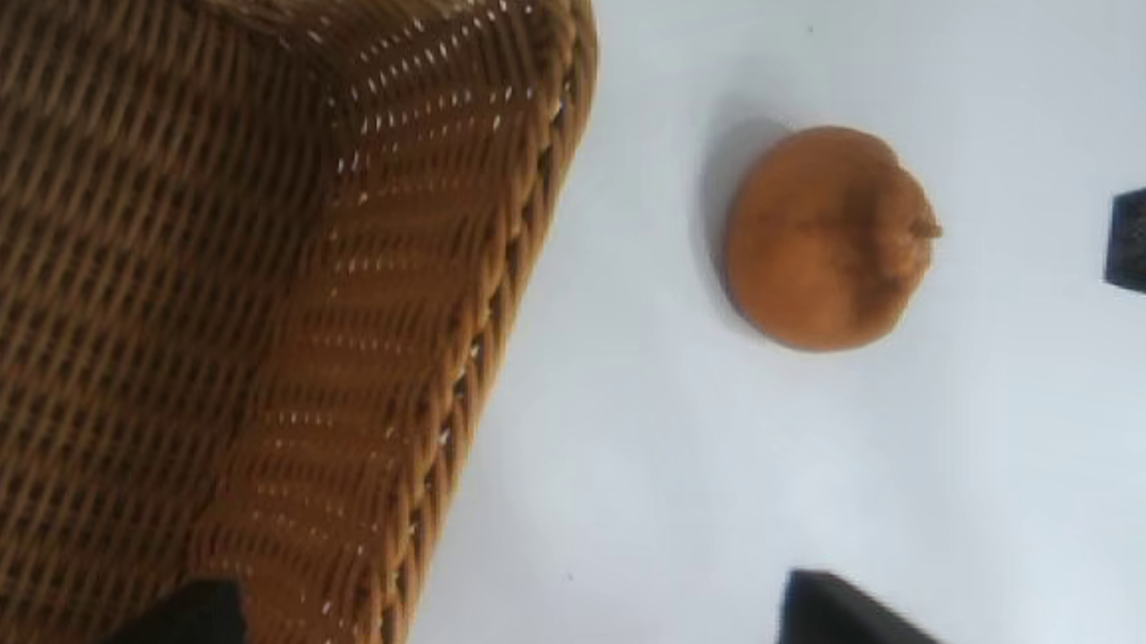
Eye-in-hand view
- the orange how wide
- 0.080 metres
- Please tell me the depth of the orange as seen from the camera.
- 0.384 metres
